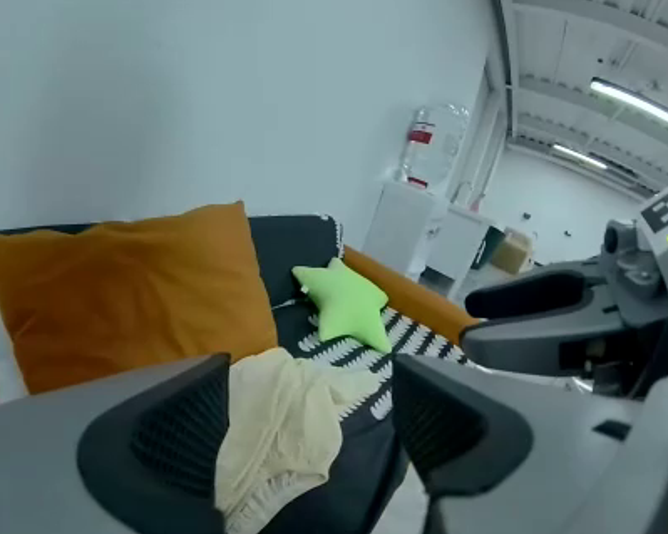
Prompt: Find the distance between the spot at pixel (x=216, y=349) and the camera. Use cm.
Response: ~44.1 centimeters

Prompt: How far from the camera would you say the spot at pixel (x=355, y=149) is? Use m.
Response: ~0.918 meters

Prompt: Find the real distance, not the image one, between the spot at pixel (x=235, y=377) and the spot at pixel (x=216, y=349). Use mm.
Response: ~73 millimeters

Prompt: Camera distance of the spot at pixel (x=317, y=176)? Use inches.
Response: ~32.7 inches

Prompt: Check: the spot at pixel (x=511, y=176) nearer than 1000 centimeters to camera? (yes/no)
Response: yes

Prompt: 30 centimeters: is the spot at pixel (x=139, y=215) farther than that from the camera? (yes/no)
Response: yes

